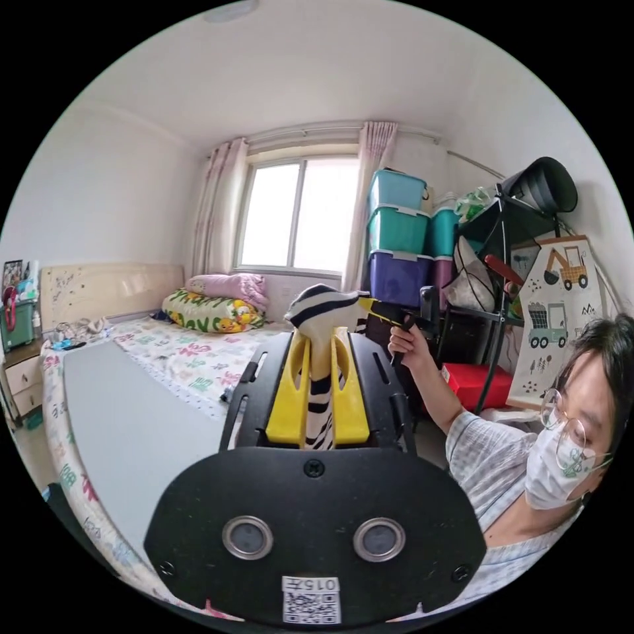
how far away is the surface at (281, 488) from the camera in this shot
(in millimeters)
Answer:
It's roughly 40 mm from the lens.
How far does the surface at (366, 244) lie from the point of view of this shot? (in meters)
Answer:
1.762 m.
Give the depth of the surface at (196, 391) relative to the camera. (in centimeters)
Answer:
About 74.6 cm from the camera.
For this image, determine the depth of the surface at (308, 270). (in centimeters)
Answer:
Somewhere near 227.1 cm.
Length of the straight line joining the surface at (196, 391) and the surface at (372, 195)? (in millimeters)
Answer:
Straight line: 2039 mm.
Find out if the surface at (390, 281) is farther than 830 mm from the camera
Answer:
Yep.
